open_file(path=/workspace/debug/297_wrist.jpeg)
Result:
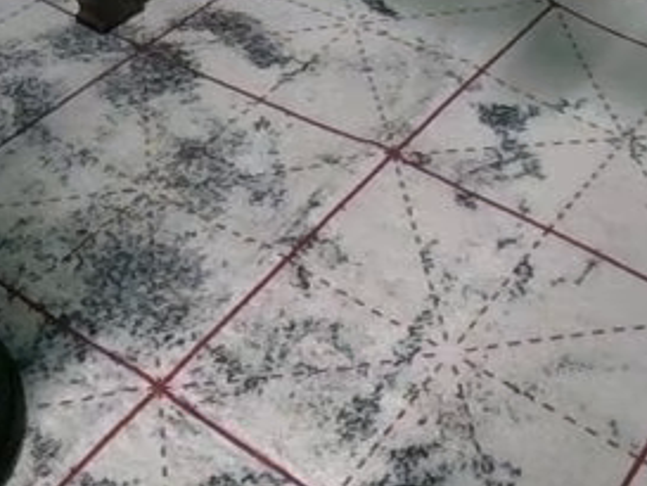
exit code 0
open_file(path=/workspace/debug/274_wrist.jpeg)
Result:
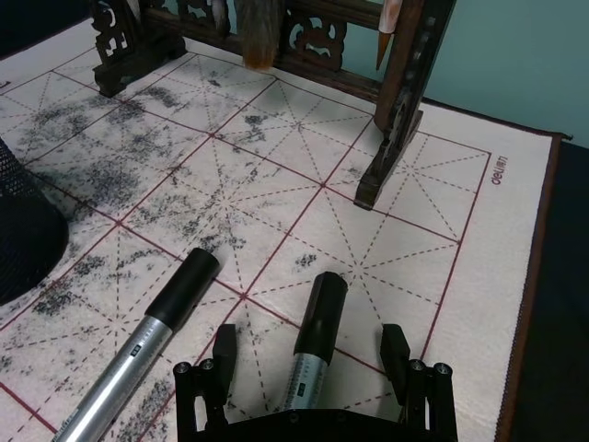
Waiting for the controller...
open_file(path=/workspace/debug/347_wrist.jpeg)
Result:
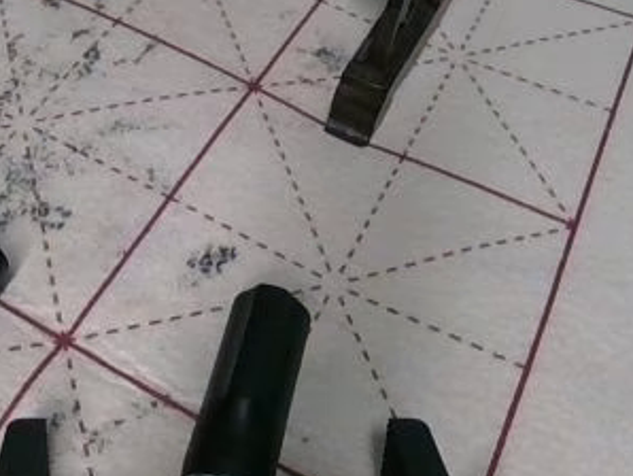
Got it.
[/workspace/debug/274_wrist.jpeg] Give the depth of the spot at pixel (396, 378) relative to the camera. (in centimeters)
Roughly 14.0 centimetres
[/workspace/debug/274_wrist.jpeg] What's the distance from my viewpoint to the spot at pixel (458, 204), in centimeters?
Roughly 25.1 centimetres
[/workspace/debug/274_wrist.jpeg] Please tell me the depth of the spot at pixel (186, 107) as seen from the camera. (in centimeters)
Roughly 31.3 centimetres
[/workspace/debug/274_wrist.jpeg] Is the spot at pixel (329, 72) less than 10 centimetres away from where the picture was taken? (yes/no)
No
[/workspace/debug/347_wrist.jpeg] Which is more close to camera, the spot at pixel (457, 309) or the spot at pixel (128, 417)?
The spot at pixel (128, 417)
